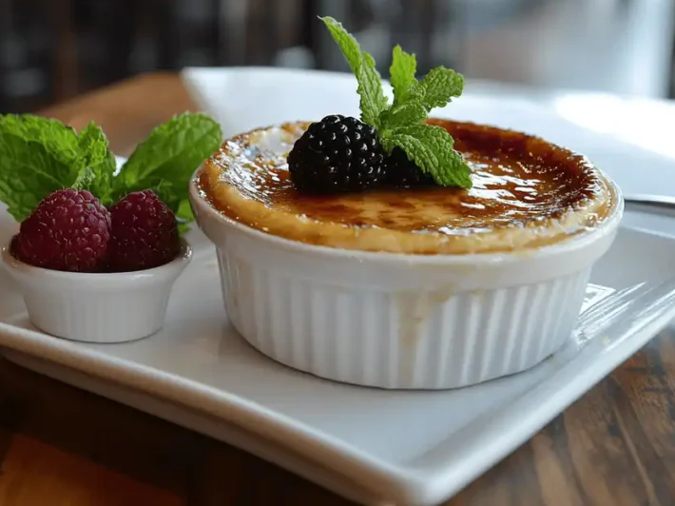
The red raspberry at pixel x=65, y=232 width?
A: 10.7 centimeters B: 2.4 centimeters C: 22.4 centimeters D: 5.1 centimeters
B
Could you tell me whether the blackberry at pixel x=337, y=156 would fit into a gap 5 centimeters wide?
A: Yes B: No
A
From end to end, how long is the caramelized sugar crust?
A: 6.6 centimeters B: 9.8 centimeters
B
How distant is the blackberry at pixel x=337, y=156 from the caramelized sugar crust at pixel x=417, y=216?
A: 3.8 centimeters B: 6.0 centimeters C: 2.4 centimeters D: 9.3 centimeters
C
